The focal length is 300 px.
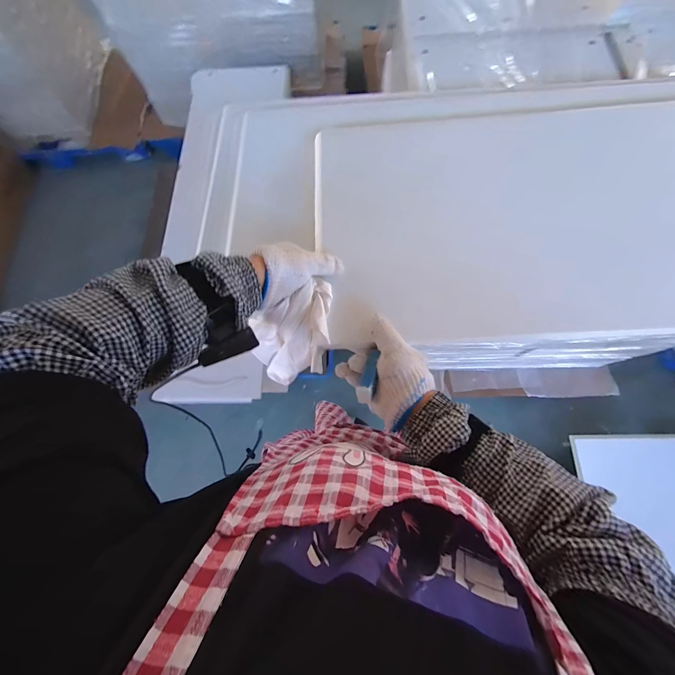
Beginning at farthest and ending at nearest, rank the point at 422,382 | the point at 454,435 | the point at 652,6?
the point at 652,6 → the point at 422,382 → the point at 454,435

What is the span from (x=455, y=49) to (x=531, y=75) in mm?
181

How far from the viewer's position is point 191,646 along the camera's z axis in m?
0.12

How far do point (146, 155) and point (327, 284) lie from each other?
6.388 ft

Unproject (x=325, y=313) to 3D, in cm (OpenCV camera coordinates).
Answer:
(-1.6, -3.0, 38.0)

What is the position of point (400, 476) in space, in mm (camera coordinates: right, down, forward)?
(47, 103, 222)

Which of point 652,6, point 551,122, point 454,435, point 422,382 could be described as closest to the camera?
point 454,435

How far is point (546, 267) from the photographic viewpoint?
1332mm

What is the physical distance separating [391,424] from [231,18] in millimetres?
1970

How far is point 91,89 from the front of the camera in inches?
64.49

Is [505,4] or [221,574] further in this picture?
[505,4]

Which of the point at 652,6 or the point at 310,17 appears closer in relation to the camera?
the point at 652,6

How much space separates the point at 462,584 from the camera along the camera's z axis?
166 millimetres

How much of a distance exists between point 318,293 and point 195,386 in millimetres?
559

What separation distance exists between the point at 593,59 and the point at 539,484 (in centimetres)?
93.7

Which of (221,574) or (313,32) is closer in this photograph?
(221,574)

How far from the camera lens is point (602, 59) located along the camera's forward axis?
2.196ft

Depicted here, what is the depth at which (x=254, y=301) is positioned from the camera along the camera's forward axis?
13.45 inches

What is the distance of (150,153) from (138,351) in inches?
79.93

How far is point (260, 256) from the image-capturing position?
1.154 ft

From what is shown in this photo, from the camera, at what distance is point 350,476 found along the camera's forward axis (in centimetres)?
21.1

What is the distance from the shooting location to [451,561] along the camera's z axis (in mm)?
175

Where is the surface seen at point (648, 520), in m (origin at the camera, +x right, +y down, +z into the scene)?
(1.225, 0.721, 1.188)
